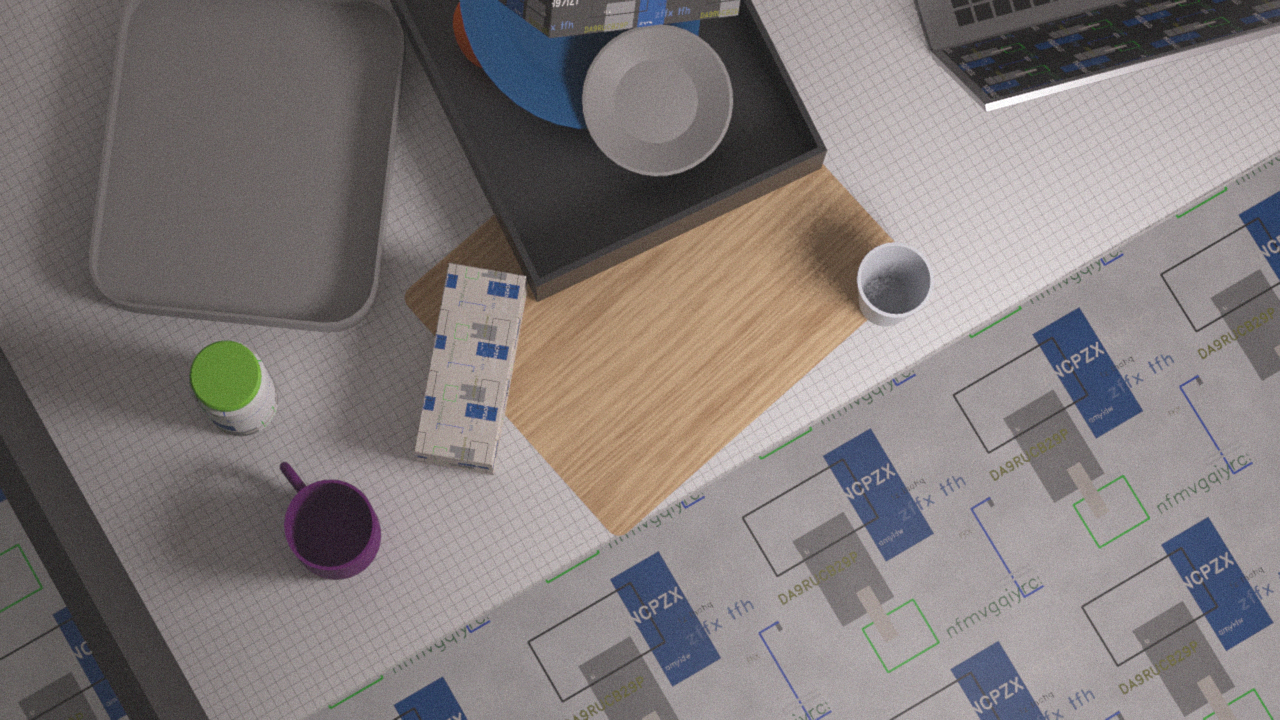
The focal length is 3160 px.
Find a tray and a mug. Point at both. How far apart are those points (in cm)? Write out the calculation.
Tray: at (249, 160), depth: about 300.3 cm
Mug: at (331, 527), depth: about 294.4 cm
Difference in the image plane: about 35.5 cm
Depth difference = 300.3 - 294.4 = 5.9 cm
Straight-line distance = sqrt(difference in the image plane^2 + depth difference^2) = sqrt(35.5^2 + 5.9^2) = 36.0 cm
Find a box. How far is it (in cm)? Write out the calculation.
Location: (471, 369)
Opposite edges: (453, 467), (488, 270)
Span in pixels = sqrt((488 - 453)^2 + (467 - 270)^2) = 200 px
Physical span: about 18.5 cm
Distance from the camera = focal length * physical span / span in pixels = 3160 * 18.5 / 200 = 292.3 cm
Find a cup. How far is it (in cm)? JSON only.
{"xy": [893, 283], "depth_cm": 299.5}
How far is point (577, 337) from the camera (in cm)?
298.4
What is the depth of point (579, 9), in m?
2.789
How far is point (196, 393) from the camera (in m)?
2.817
